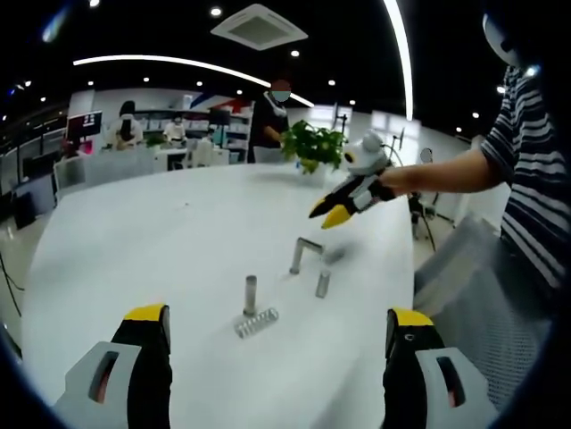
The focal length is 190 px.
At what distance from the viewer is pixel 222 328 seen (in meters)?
0.180

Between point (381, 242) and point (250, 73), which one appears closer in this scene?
point (381, 242)

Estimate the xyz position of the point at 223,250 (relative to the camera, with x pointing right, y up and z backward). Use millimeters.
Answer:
(-108, -52, -325)

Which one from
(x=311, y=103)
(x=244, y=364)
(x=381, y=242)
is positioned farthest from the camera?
(x=311, y=103)

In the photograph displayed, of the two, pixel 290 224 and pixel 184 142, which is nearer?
pixel 290 224

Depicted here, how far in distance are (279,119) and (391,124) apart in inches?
147.37

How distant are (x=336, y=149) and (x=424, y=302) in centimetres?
79.2

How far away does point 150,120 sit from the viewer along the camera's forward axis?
3.175 m

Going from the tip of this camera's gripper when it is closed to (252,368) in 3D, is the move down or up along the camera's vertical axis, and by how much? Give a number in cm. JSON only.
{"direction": "down", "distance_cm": 8.4}

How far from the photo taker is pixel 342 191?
1.166ft

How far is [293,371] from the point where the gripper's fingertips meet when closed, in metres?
0.092

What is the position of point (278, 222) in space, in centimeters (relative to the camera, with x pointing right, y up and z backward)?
(-1.2, -0.1, -47.4)

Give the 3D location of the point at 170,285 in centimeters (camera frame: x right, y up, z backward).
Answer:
(-15.9, -9.0, -22.1)

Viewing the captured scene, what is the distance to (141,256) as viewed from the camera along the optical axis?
0.843 feet

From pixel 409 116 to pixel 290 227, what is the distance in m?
4.813

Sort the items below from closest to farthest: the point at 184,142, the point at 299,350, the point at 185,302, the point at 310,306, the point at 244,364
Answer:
the point at 244,364 < the point at 299,350 < the point at 185,302 < the point at 310,306 < the point at 184,142

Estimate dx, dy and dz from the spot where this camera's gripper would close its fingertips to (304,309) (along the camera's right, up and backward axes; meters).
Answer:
(0.024, -0.055, -0.110)

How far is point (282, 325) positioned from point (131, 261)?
266mm

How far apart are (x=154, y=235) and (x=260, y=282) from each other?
252 mm

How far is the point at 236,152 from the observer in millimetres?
4991

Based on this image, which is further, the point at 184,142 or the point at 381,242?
the point at 184,142

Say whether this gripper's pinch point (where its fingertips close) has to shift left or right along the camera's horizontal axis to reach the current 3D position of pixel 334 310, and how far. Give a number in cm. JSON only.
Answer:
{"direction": "right", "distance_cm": 6.4}

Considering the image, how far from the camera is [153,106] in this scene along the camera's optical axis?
3.103 m

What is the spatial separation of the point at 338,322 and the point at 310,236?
0.234 m

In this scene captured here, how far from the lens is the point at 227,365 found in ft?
0.454

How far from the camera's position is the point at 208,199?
1.852 ft

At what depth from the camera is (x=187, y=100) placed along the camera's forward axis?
3.652 m
